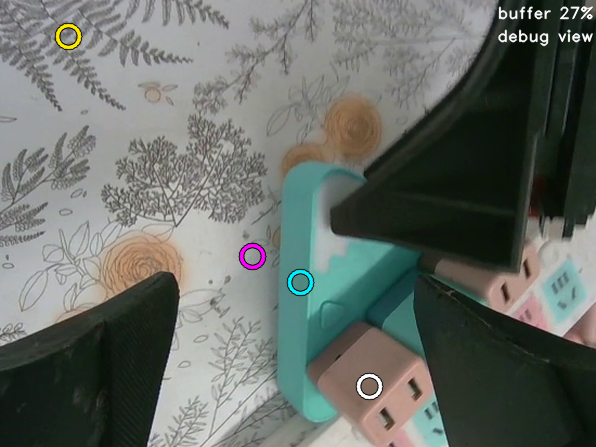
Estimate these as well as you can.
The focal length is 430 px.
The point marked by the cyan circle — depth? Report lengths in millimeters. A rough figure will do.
Around 203 millimeters

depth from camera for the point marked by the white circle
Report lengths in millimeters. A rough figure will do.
Around 183 millimeters

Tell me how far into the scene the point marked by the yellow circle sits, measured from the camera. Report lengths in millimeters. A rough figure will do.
Around 199 millimeters

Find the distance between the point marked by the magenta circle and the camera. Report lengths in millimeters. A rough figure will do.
Around 238 millimeters

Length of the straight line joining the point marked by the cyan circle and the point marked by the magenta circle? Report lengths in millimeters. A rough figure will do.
Around 46 millimeters

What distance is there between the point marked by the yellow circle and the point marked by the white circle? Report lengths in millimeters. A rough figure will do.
Around 213 millimeters

